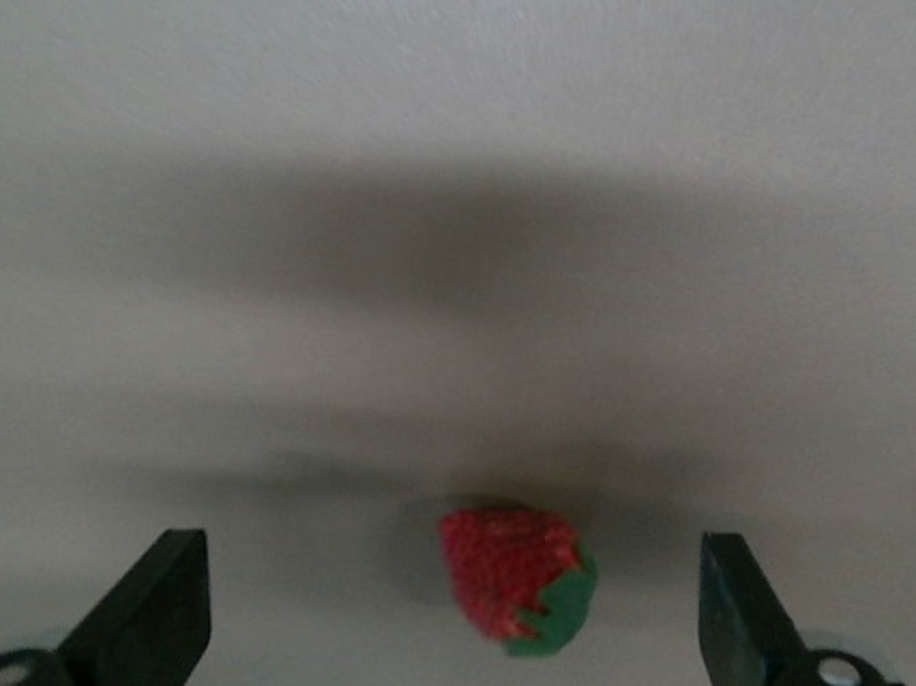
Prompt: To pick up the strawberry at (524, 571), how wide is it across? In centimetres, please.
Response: 3.2

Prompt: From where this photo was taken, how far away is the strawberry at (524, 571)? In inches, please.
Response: 7.2

